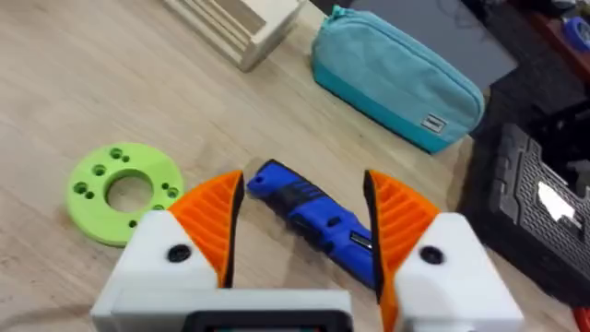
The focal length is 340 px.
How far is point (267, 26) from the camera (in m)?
0.361
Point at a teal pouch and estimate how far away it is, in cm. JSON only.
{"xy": [378, 68], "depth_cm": 39.9}
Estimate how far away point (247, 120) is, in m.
0.372
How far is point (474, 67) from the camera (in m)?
1.276
